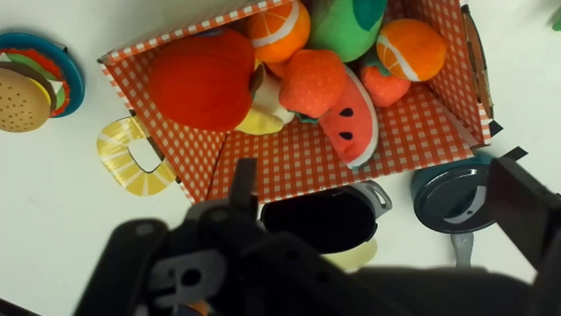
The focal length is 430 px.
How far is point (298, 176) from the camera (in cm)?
40.8
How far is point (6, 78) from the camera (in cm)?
37.2
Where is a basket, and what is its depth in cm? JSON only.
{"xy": [434, 124], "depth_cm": 38.7}
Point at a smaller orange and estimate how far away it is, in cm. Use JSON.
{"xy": [277, 28], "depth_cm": 32.4}
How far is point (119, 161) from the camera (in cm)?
35.0
